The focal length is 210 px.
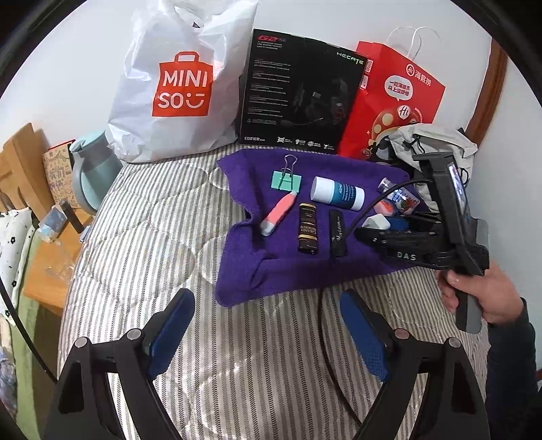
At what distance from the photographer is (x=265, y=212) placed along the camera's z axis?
0.886 feet

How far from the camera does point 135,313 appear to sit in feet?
0.554

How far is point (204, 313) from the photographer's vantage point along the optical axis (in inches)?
7.23

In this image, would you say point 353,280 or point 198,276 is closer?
point 198,276

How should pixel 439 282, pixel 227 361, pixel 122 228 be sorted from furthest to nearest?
pixel 122 228, pixel 439 282, pixel 227 361

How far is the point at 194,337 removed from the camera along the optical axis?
167 millimetres

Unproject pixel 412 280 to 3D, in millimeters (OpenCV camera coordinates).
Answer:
(204, 64, 238)

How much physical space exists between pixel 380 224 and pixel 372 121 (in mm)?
234

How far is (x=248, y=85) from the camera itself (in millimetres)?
288

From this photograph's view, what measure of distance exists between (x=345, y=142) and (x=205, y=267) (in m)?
0.369

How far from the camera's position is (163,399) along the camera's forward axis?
0.404 ft

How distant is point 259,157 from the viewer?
1.008 ft

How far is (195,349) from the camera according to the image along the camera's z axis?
161mm

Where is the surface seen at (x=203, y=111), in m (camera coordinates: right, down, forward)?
(-0.096, -0.184, 0.259)

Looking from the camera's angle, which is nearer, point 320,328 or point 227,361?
point 227,361

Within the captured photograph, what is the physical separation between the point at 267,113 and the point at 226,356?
0.377m

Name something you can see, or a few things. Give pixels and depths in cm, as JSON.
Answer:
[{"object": "striped bed cover", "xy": [136, 237], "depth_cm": 22.4}]
